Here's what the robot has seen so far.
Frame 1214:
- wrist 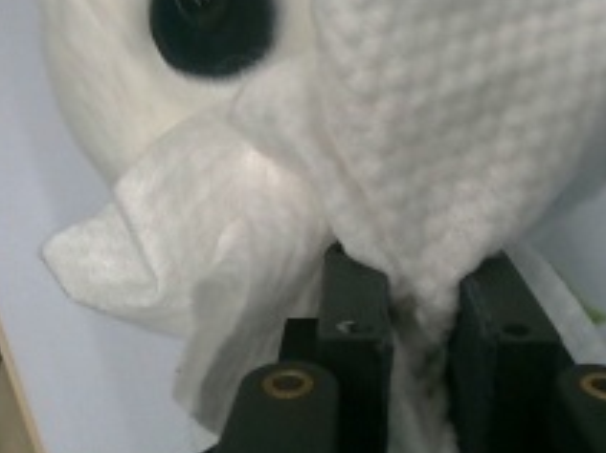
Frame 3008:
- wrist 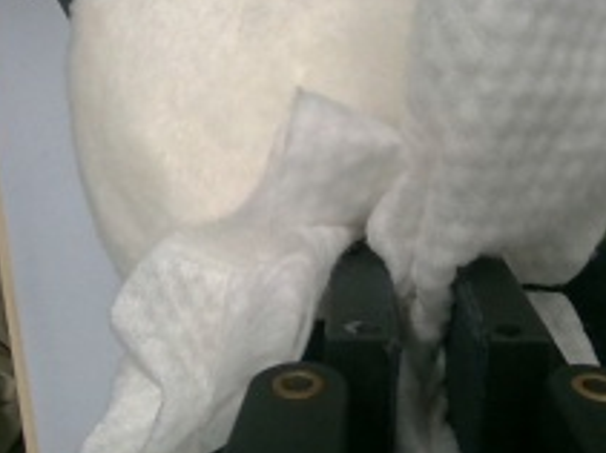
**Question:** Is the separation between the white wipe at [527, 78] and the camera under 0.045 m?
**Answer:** nope

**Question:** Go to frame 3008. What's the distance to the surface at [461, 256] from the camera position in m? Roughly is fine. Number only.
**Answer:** 0.09

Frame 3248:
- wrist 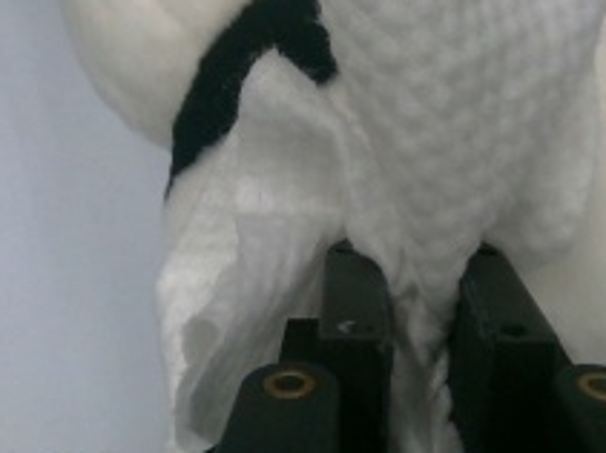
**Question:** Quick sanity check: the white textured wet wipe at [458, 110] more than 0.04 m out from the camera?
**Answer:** yep

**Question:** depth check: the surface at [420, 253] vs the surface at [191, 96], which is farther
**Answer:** surface at [191, 96]

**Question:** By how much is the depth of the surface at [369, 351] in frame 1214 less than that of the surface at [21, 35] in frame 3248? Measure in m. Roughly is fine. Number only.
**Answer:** 0.18

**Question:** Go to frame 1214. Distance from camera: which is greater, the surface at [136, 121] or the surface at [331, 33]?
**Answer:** surface at [136, 121]

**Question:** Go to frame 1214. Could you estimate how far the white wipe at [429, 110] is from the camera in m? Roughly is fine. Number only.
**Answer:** 0.09

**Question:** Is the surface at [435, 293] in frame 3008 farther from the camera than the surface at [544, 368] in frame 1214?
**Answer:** yep

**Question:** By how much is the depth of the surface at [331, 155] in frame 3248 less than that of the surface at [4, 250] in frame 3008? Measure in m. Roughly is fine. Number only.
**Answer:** 0.18

